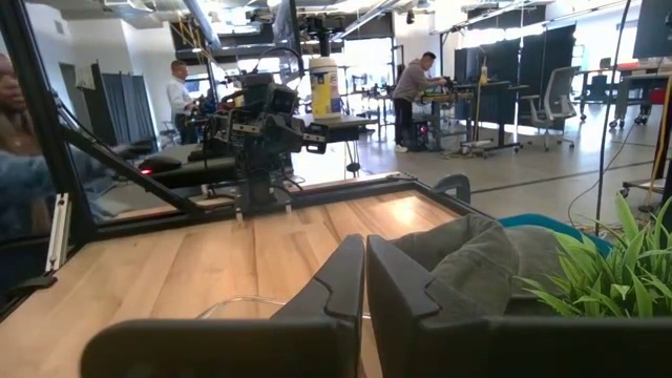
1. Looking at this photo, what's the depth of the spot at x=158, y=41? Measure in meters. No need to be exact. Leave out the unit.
4.58
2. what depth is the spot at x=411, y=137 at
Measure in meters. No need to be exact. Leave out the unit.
4.88
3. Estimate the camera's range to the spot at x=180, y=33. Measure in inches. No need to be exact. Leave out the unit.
180
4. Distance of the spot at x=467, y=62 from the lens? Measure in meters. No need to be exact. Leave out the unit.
4.64
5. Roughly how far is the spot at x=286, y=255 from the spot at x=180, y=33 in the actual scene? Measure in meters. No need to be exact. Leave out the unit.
5.01
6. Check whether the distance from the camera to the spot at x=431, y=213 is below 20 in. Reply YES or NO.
NO
